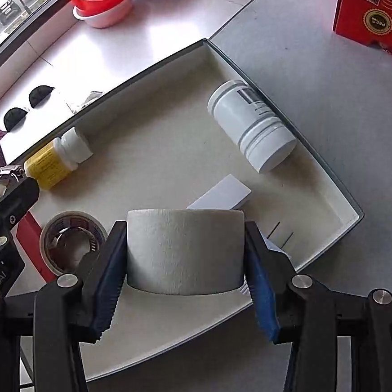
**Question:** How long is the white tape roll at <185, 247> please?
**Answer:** 1.7 in

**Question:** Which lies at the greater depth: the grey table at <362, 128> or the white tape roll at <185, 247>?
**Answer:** the grey table

